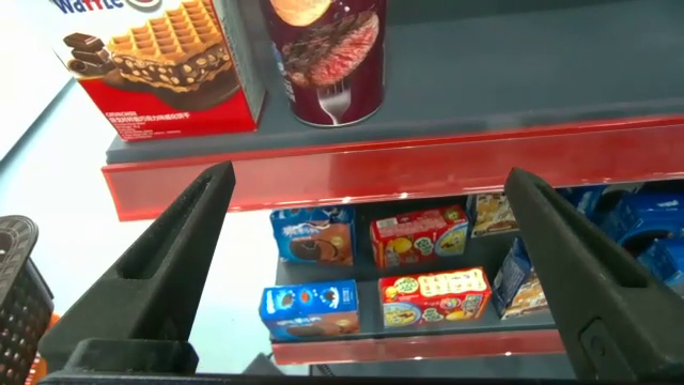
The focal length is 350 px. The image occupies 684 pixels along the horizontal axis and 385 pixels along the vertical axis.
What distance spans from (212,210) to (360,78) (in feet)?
0.43

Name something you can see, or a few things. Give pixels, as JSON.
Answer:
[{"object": "dark mesh basket", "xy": [16, 289]}]

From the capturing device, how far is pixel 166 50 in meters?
0.18

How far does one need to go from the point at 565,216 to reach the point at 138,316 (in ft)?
0.36

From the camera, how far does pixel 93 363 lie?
6.2 cm

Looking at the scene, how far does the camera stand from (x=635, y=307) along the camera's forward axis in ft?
0.23

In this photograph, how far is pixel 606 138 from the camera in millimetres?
215

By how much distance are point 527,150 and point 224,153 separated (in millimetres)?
191

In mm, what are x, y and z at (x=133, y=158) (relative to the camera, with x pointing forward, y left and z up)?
(224, 135, 24)

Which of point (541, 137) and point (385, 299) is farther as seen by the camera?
point (385, 299)

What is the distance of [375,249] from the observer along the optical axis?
1.658 ft

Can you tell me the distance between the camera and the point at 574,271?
0.09m

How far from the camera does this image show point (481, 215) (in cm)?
49.5

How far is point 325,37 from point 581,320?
163 mm

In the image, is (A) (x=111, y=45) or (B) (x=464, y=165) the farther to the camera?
(B) (x=464, y=165)

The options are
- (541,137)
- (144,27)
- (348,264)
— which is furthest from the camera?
(348,264)

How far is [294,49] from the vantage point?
187mm

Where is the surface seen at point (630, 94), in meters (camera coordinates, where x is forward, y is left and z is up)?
(0.220, -0.183, 0.065)
